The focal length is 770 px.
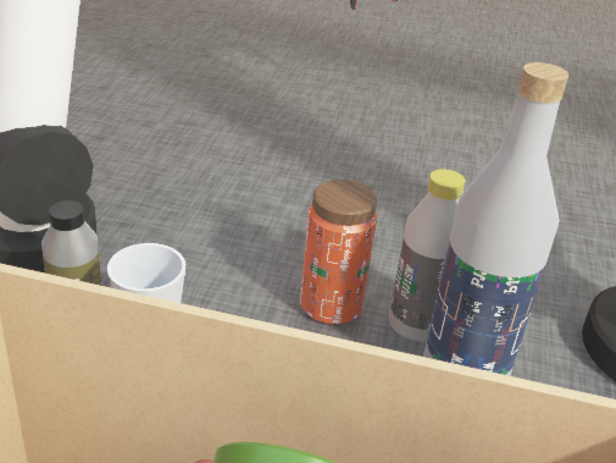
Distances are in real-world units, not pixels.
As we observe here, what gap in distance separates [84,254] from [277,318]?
195 millimetres

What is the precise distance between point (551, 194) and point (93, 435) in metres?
0.367

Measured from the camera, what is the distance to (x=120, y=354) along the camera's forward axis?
45.6 centimetres

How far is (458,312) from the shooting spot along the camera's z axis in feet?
2.061

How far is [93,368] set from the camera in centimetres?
46.8

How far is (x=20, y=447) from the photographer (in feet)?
1.718

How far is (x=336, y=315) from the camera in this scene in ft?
2.437

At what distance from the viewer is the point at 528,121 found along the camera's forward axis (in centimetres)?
54.5

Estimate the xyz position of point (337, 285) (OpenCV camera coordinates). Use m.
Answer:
(0.027, 0.050, 0.721)

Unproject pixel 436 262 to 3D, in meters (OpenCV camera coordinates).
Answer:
(0.114, 0.027, 0.693)

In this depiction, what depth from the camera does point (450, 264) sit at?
0.622 metres

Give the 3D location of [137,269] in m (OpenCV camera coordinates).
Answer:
(-0.156, 0.035, 0.698)

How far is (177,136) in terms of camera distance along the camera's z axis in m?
1.039

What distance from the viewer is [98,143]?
1006 millimetres
